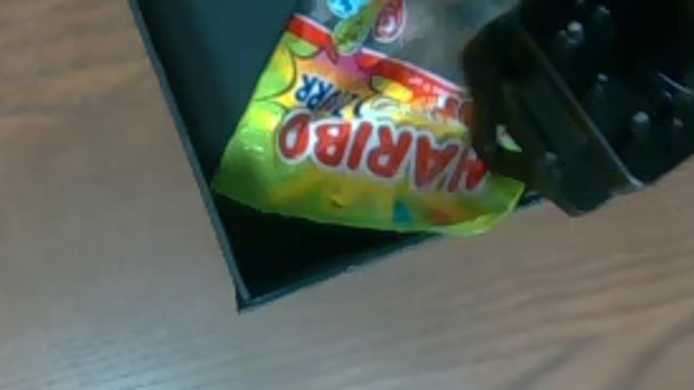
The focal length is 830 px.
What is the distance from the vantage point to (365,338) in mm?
405

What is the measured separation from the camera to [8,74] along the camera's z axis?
0.377m

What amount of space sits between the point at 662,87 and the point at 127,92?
0.769 feet

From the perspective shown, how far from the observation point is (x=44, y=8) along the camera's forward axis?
0.379 m

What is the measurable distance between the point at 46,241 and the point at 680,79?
27.6 cm

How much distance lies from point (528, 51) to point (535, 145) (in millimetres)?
32

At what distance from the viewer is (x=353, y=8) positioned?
0.366 meters

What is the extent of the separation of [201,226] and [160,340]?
0.059 m

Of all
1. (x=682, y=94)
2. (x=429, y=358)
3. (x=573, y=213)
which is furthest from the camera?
(x=429, y=358)

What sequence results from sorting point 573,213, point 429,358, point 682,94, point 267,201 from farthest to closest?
point 429,358 → point 267,201 → point 573,213 → point 682,94

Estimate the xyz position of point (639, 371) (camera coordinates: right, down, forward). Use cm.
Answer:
(13.9, 8.6, 42.5)

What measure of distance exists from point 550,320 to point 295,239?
0.130 m

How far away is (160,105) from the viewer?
1.273ft

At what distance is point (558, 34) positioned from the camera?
0.838 feet

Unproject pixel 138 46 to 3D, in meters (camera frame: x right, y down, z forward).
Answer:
(-0.101, -0.071, 0.386)

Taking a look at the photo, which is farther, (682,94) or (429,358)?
(429,358)

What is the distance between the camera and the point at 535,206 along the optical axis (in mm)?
416

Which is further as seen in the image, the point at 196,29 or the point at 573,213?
the point at 196,29

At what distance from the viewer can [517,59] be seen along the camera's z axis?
26.3 cm

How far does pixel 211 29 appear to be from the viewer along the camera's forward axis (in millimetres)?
391

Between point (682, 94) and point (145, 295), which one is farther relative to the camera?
point (145, 295)

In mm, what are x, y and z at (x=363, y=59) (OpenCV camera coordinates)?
(5, -58, 364)

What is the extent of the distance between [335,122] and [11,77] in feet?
0.515
